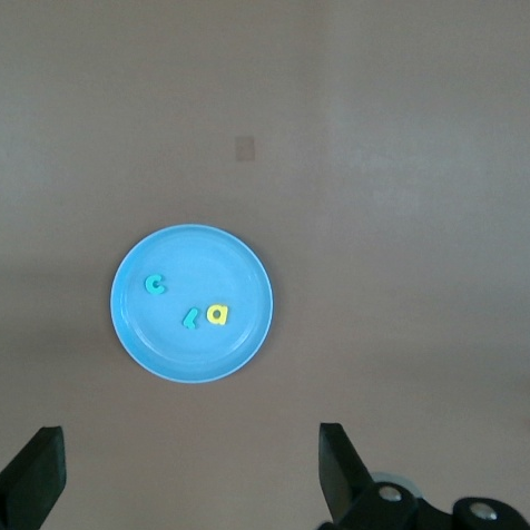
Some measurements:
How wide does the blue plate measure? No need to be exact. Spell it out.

Twenty centimetres.

